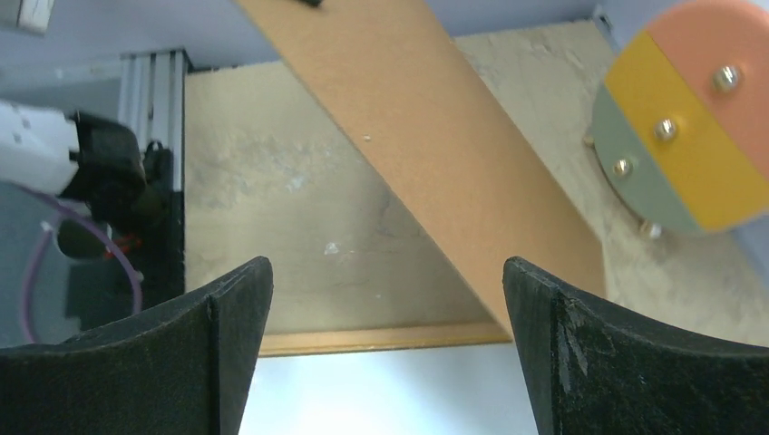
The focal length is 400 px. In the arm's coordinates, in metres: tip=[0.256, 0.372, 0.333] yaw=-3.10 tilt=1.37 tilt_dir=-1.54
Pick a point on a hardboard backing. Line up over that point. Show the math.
Hardboard backing: pixel (369, 52)
Where the gripper would land: (381, 369)
Gap right in the image ~ -0.012 m
Gap up in the image ~ 0.187 m
Image right, in the arm's axes = (cos(yaw), sin(yaw)) = (cos(-3.10), sin(-3.10)) = (-0.999, -0.042)
Image up, in the arm's axes = (-sin(yaw), cos(yaw)) = (0.042, -0.999)
Move = gap right * image right + gap up * image up = -0.012 * (-0.999, -0.042) + 0.187 * (0.042, -0.999) = (0.020, -0.186) m
New position = tip + move = (0.256, 0.372) + (0.020, -0.186) = (0.276, 0.186) m
Length of the move = sqrt(0.020**2 + (-0.186)**2) = 0.187 m
Lined up before moving (within 0.02 m)? 0.187 >= 0.02, so no
